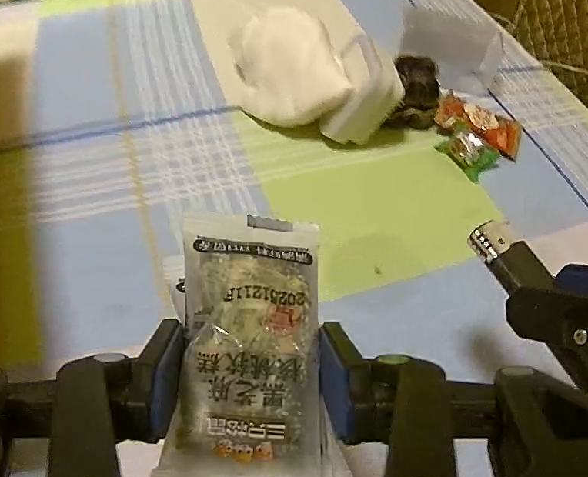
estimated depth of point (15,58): 17.0 inches
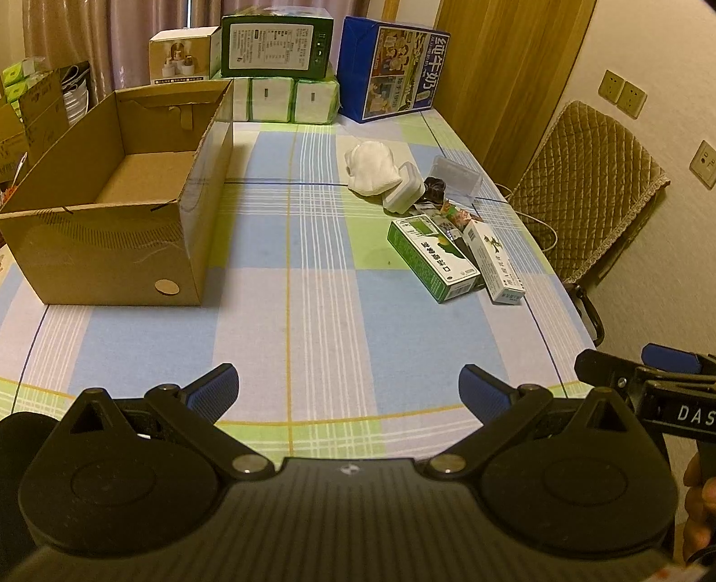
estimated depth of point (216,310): 12.6 inches
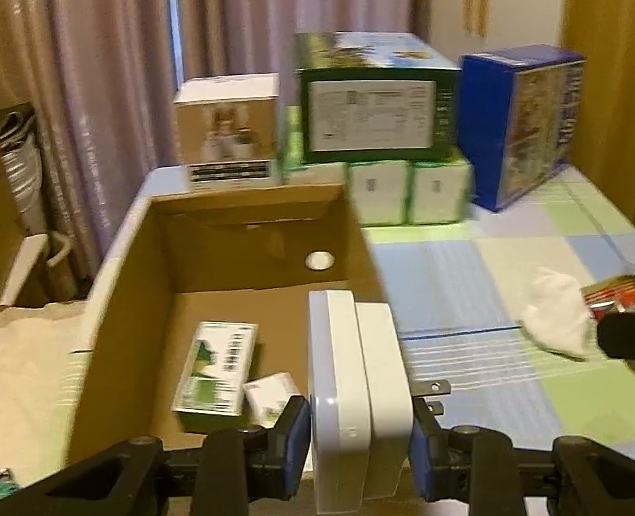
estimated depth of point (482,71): 24.3 inches
